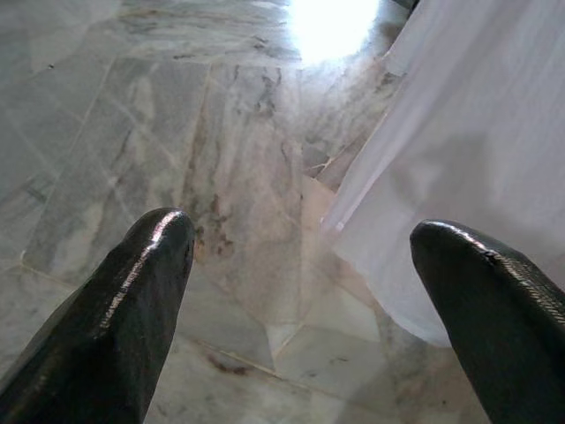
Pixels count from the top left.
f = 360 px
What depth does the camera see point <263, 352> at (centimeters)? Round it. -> ~74 centimeters.
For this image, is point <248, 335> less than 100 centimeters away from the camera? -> Yes.
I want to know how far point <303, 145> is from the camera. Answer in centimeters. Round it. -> ~104 centimeters.
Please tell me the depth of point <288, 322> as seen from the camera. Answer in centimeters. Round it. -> ~77 centimeters.
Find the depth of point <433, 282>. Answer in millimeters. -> ~93 millimeters.
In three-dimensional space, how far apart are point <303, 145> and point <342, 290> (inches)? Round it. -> ~17 inches.
